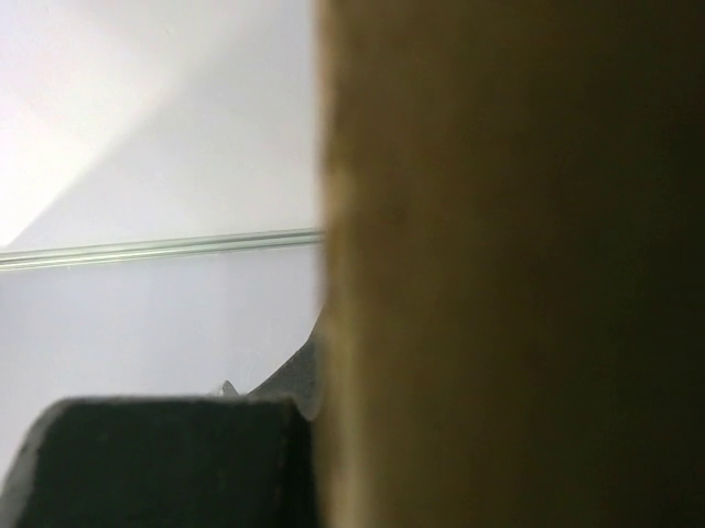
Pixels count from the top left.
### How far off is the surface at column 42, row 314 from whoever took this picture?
90.7 centimeters

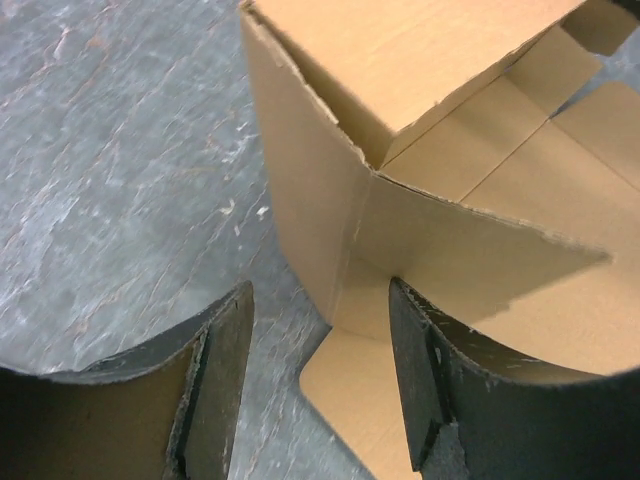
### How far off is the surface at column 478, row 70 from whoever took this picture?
10.4 centimeters

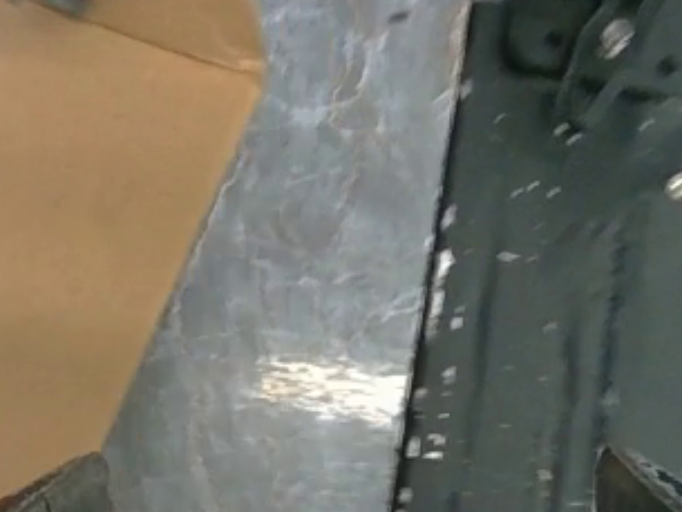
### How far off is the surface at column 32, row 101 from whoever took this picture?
20.2 centimeters

